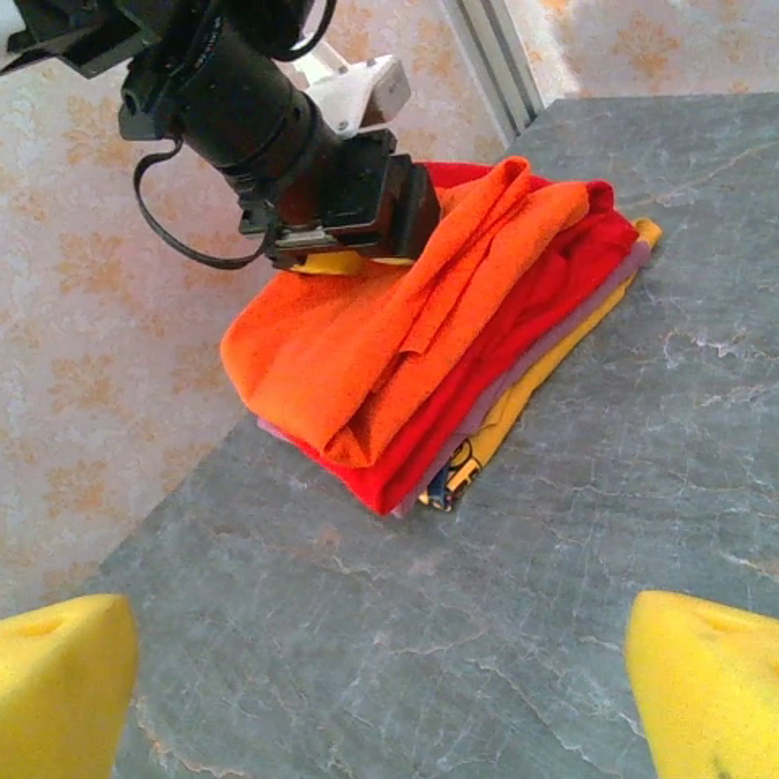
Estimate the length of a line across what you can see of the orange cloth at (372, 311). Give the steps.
Real size ≈ 18.3 cm
Edge pixels: (275, 426), (498, 164)
Size in the image = √((498 − 275)² + (426 − 164)²) = 344 px
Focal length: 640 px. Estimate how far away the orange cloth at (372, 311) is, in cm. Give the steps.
Depth = focal length × real size / size in the image = 640 × 18.3 / 344 = 34.0 cm
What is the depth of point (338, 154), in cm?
32.2
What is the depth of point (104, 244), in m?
0.479
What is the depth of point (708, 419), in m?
0.308
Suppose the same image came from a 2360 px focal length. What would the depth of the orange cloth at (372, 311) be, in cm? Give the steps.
Depth = focal length × real size / size in the image = 2360 × 18.3 / 344 = 125.5 cm
